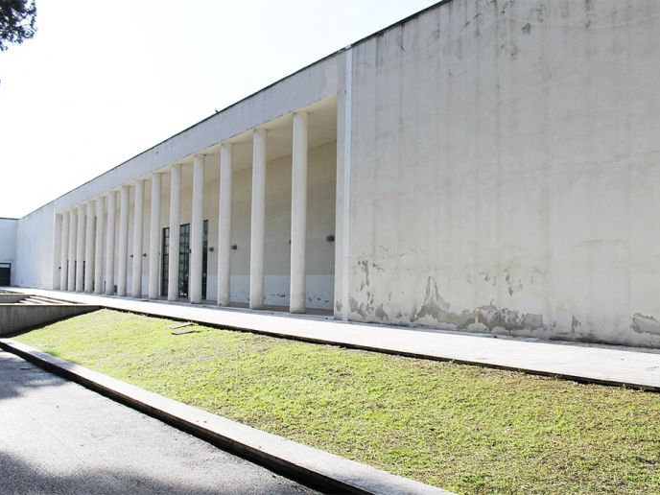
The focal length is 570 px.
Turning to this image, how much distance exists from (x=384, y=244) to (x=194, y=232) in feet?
39.0

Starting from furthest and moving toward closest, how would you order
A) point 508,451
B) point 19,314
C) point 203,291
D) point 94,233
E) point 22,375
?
point 94,233, point 203,291, point 19,314, point 22,375, point 508,451

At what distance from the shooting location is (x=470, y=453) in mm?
4628

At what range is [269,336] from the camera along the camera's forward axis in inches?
422

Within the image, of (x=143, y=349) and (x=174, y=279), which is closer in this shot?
(x=143, y=349)

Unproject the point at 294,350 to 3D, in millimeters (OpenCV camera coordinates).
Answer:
(-576, 1651, 9156)

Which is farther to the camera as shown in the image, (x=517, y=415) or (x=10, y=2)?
(x=10, y=2)

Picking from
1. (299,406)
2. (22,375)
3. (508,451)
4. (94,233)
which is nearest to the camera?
(508,451)

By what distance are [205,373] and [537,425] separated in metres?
5.08

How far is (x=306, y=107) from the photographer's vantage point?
1746cm

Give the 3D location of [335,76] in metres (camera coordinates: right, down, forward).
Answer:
(0.15, -4.88, 16.28)

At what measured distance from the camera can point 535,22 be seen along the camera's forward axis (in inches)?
441

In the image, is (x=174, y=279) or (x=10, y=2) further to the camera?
(x=174, y=279)

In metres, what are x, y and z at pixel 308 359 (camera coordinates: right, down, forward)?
(-0.32, 1.65, 8.42)

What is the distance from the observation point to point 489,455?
455 centimetres

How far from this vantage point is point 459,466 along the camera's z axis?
4.39m

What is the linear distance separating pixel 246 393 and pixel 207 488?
280 centimetres

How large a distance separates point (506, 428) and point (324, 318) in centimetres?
1087

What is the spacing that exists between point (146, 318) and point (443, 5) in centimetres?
1073

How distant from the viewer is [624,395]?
5.39 metres

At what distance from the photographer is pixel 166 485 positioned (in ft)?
14.6

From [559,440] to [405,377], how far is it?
2.45 meters

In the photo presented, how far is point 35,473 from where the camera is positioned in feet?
15.8
